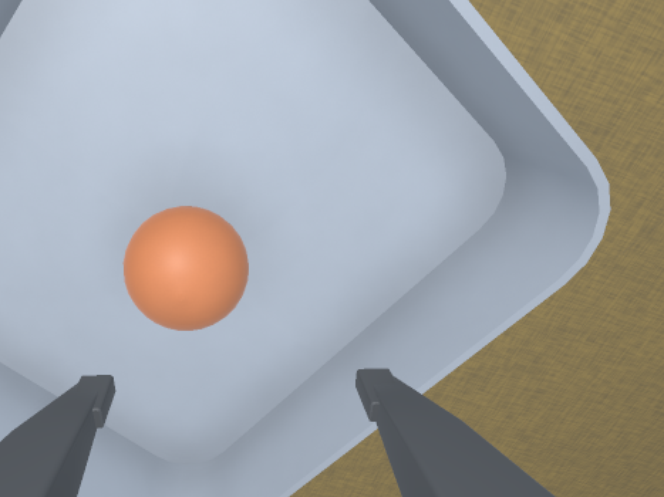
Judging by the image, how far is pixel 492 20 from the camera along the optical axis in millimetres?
257

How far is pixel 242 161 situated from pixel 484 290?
14.6 centimetres

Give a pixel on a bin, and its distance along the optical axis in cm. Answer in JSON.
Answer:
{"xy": [137, 114], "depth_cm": 22.7}

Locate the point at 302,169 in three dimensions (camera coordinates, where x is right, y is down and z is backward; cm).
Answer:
(-2.0, -4.4, -25.9)

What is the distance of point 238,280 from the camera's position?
0.715 ft

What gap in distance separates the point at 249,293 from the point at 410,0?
17.3 cm

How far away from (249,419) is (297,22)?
0.26 meters

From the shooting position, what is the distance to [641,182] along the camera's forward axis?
312mm

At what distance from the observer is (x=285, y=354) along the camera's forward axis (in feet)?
0.99

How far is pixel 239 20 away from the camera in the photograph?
22.4 cm

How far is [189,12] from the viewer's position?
21.7 centimetres

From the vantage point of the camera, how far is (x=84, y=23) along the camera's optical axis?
0.21 meters

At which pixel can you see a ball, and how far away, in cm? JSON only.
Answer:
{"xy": [185, 269], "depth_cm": 19.8}

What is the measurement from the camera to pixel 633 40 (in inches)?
10.95

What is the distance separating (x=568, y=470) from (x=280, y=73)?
1.232 feet

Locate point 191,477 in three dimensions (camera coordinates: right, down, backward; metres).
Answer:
(-0.105, 0.171, -0.311)
